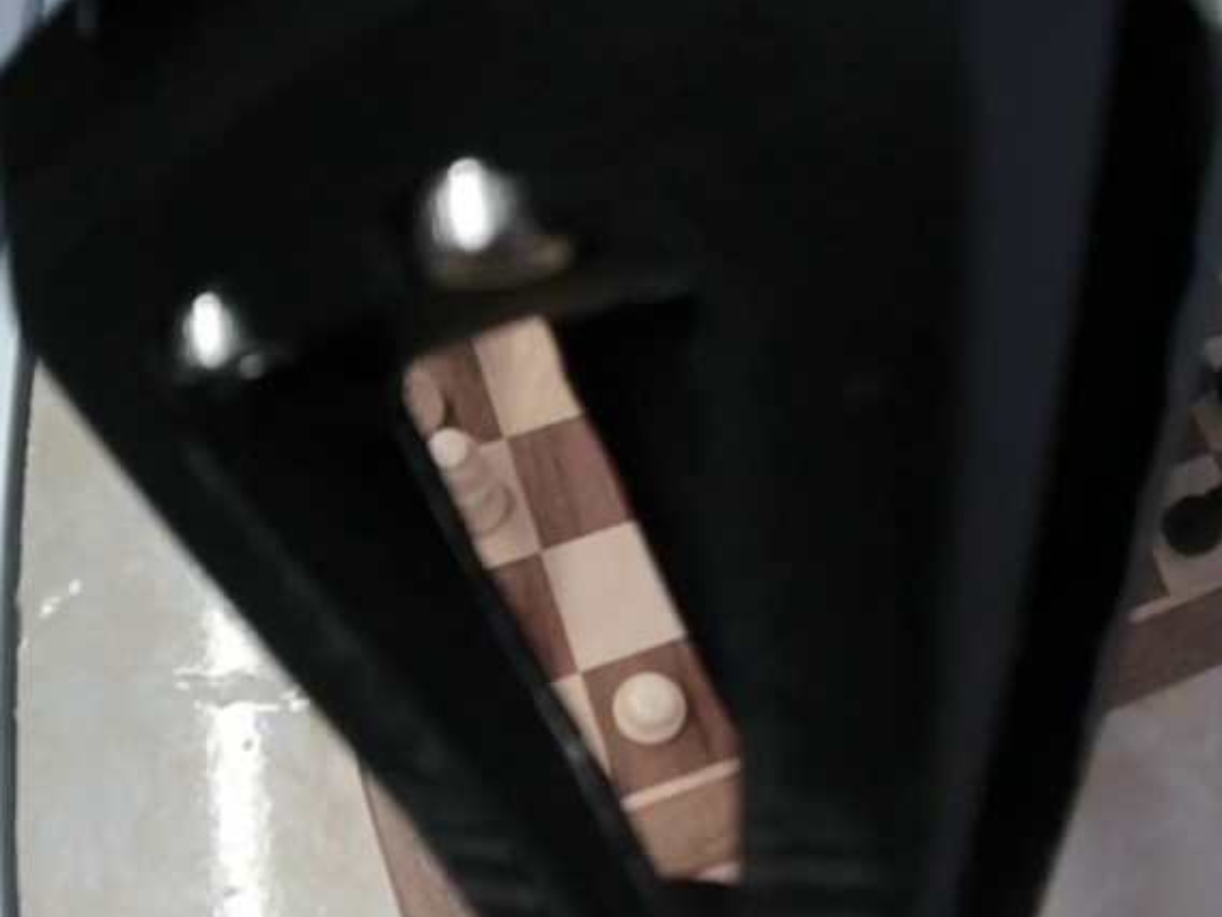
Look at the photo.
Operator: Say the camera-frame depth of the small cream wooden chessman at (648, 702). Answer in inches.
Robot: Around 9.8 in.
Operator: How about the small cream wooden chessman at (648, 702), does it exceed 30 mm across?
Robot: No.
